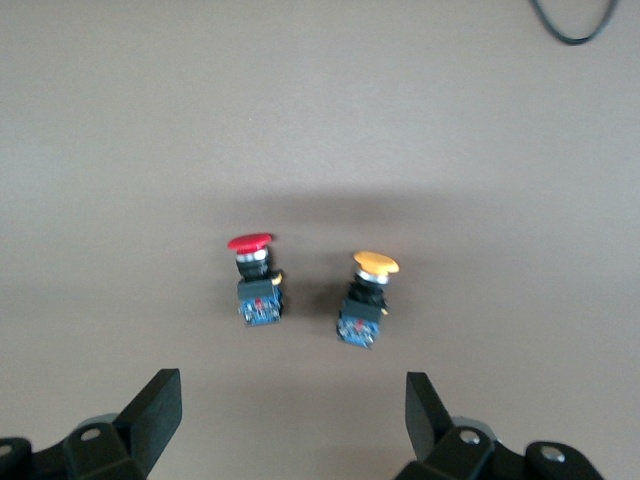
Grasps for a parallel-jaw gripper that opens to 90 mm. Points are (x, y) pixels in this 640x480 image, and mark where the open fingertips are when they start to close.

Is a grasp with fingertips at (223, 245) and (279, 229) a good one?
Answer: Yes

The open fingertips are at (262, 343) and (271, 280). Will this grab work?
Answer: No

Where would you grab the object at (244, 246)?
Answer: [[230, 280], [292, 271]]

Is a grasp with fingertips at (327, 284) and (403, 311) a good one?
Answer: Yes

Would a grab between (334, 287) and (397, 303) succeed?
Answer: Yes

